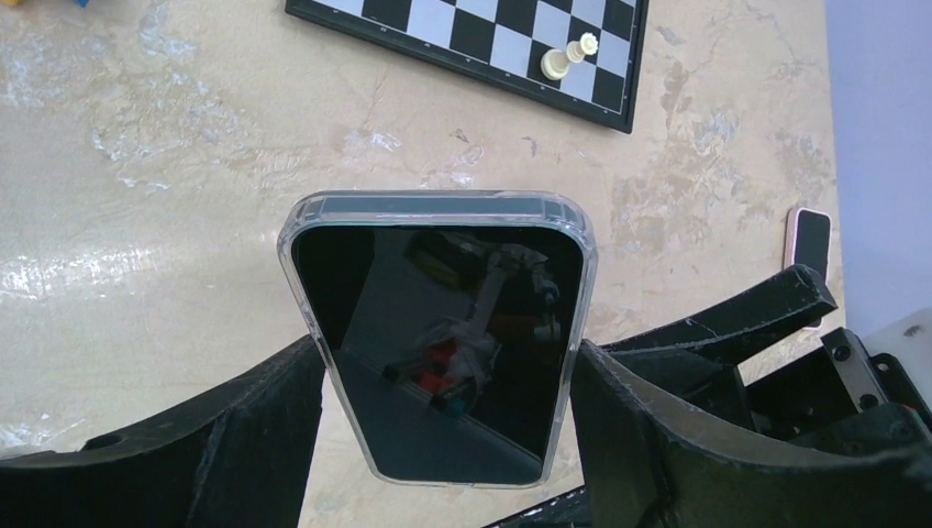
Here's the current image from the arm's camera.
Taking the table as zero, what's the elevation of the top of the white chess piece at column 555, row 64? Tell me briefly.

It reaches 7.3cm.

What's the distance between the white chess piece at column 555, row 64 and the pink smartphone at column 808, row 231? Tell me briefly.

42.1cm or so.

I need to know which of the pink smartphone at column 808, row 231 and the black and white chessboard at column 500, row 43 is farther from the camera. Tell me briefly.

The pink smartphone is more distant.

